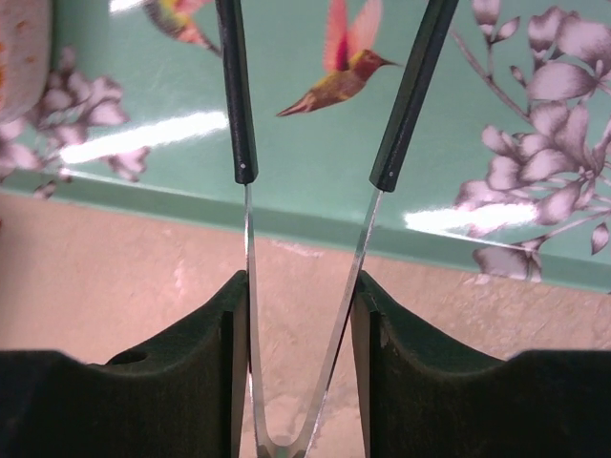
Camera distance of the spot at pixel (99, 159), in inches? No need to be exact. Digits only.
9

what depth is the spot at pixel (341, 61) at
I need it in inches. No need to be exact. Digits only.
8

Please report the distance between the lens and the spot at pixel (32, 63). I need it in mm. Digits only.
197

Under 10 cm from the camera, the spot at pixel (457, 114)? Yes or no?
no

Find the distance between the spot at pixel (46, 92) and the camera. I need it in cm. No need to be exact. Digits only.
23

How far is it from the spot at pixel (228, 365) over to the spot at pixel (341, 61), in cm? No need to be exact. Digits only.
17

